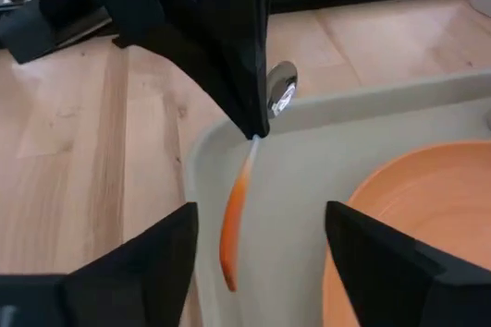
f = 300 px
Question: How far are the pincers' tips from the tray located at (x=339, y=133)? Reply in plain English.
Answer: Distance from the claw tips to the tray located at (x=339, y=133) is estimated at 0.172m.

